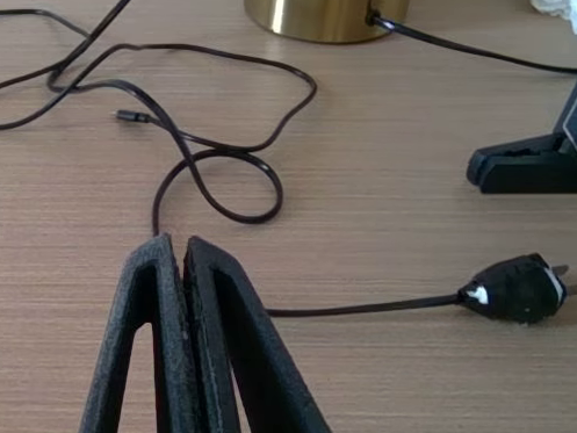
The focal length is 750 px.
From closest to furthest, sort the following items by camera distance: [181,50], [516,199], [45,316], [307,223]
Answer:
1. [45,316]
2. [307,223]
3. [516,199]
4. [181,50]

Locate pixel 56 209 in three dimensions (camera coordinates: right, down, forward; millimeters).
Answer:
(-129, -4, 405)

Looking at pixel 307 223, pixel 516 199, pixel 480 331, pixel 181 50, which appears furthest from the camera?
pixel 181 50

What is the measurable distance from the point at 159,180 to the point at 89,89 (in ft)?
0.344

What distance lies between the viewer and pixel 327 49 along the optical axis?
563 millimetres

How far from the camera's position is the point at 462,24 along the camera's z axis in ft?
1.988

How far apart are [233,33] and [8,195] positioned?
0.230 meters

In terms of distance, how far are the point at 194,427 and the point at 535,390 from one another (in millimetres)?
311

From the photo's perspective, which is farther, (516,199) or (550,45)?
(550,45)

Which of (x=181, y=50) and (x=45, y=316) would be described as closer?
(x=45, y=316)

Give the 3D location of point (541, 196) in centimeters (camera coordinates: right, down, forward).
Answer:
(14.1, -0.9, 47.4)

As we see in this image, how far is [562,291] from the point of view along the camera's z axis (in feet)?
1.310

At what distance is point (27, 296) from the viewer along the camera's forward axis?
356 mm

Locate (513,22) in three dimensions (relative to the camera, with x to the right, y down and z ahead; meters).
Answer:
(0.159, -0.140, 0.615)

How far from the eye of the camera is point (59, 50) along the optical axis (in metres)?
0.528

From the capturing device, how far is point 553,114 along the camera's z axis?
0.532 m

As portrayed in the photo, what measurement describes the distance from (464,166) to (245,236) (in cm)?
14.9

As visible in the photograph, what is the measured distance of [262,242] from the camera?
409mm

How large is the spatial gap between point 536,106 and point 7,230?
1.144ft

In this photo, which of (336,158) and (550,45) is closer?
(336,158)

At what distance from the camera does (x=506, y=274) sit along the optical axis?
1.295ft

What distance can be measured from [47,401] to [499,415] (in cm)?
20.2

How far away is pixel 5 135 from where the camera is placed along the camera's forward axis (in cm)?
44.9
